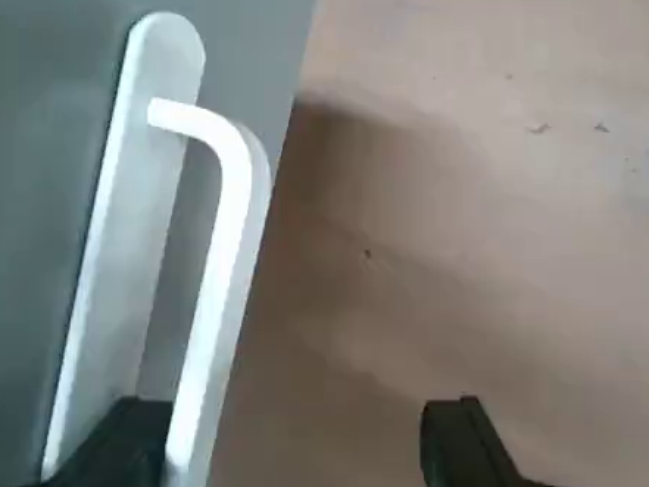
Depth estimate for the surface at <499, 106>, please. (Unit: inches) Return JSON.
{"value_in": 13.7}

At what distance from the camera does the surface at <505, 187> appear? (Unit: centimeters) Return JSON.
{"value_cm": 35.0}

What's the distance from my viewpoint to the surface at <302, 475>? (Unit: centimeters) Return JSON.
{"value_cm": 40.4}

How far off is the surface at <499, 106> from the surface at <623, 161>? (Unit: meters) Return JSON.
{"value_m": 0.079}

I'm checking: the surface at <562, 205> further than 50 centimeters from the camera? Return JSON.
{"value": false}

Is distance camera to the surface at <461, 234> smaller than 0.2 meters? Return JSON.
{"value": false}

